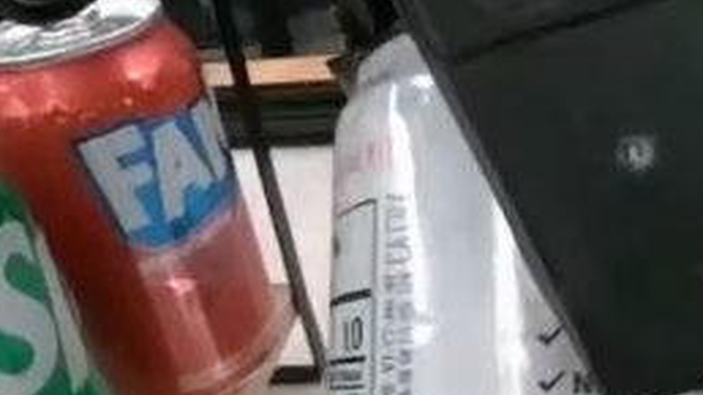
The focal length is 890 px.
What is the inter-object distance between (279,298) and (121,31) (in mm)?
127

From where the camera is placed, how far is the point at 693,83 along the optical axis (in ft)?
0.263

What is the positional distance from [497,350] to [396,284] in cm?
1.4

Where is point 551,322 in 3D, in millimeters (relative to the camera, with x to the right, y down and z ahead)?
(20, 12, 86)

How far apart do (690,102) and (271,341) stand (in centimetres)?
23.9

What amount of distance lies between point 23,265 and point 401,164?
124 millimetres

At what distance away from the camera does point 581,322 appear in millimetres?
81

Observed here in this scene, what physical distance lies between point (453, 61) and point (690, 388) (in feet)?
0.126

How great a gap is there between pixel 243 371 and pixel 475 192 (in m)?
0.213

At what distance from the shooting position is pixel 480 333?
88 millimetres

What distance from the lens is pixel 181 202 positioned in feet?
0.860

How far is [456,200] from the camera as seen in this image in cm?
9.4

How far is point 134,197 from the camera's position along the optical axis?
0.255 meters

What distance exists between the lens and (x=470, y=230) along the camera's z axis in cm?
9.2

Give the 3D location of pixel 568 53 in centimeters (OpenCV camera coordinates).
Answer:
(2.0, -1.3, 8.0)

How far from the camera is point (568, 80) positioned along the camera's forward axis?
0.264 feet

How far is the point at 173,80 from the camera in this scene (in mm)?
257

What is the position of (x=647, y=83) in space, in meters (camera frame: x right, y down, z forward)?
(0.027, -0.010, 0.080)
